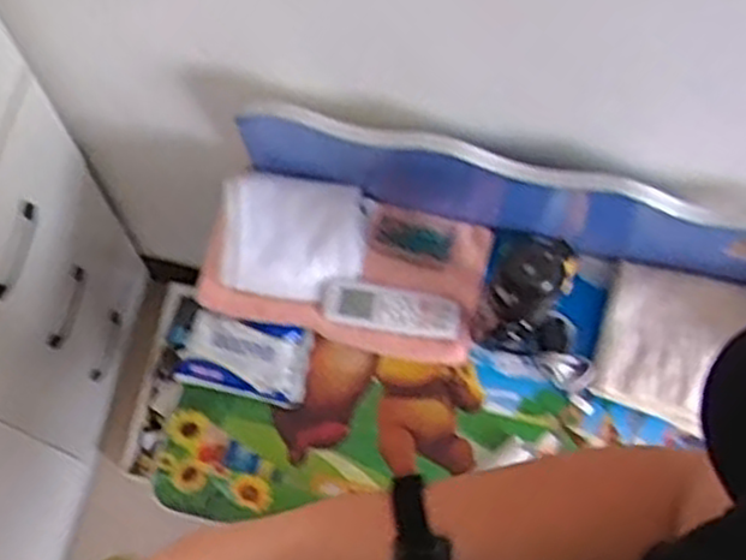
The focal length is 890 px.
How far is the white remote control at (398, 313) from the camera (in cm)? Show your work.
Opposite edges: (321, 296), (461, 324)
True size across the line of sight ≈ 16.8 cm
Apparent size = sqrt((461 - 321)^2 + (324 - 296)^2) = 143 px
Depth = focal length * true size / apparent size = 890 * 16.8 / 143 = 104.6 cm
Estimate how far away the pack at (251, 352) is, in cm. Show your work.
Opposite edges: (177, 339), (307, 369)
True size across the line of sight ≈ 15.9 cm
Apparent size = sqrt((307 - 177)^2 + (369 - 339)^2) = 133 px
Depth = focal length * true size / apparent size = 890 * 15.9 / 133 = 106.4 cm
